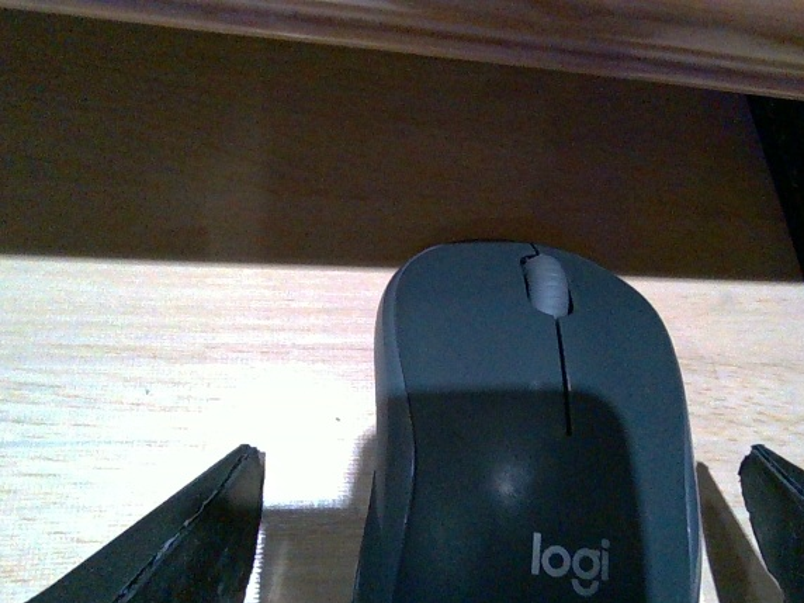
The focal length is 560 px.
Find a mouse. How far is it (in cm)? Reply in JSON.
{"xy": [532, 530], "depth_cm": 8.1}
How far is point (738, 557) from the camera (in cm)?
11.4
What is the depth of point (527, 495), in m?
0.08
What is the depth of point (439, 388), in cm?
9.0
